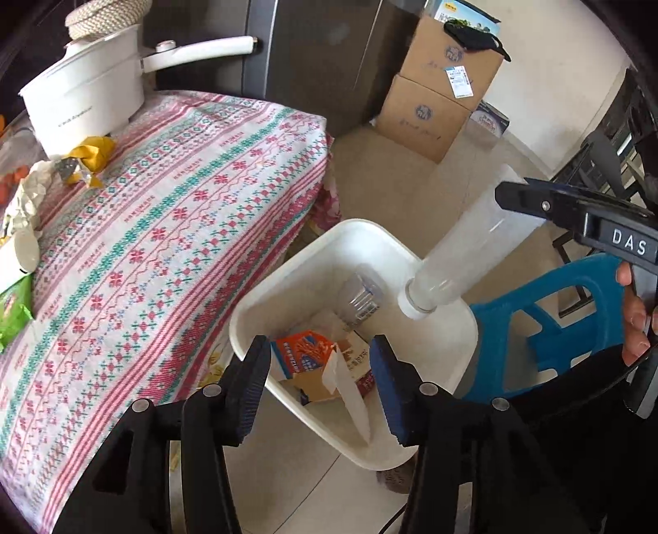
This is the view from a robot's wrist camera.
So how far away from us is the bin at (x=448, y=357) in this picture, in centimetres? The depth is 28.5 centimetres.
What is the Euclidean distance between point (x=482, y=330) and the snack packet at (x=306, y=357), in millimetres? I get 427 millimetres.
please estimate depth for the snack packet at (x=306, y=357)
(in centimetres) The snack packet at (x=306, y=357) sits about 35.2 centimetres away.
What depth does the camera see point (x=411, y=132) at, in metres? I'd say 0.904 metres.
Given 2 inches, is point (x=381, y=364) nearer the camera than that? no
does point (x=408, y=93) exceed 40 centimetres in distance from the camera yes
